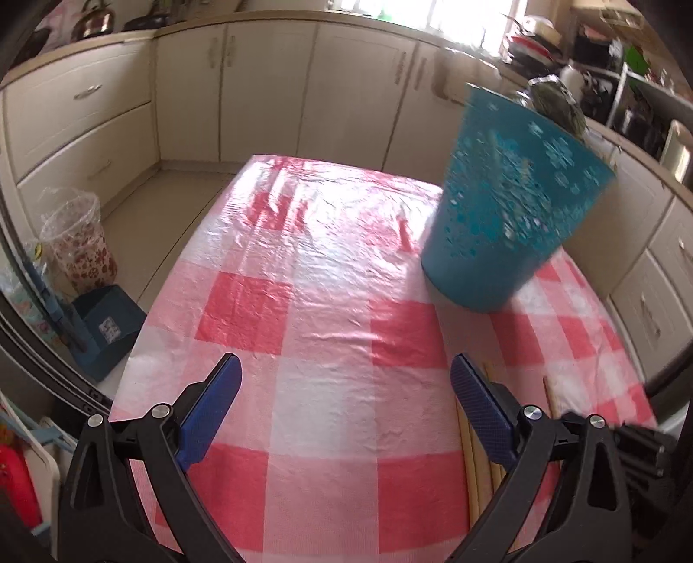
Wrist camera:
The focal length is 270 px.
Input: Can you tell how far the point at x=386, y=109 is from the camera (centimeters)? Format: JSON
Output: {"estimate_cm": 86.7}
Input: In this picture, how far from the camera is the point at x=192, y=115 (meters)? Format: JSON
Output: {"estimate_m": 0.869}
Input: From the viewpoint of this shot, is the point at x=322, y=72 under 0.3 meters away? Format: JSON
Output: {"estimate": false}
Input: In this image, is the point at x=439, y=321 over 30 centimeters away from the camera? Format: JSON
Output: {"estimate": false}
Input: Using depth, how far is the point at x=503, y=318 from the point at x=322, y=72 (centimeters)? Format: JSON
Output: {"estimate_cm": 101.5}
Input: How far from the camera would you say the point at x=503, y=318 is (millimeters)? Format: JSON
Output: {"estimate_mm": 207}
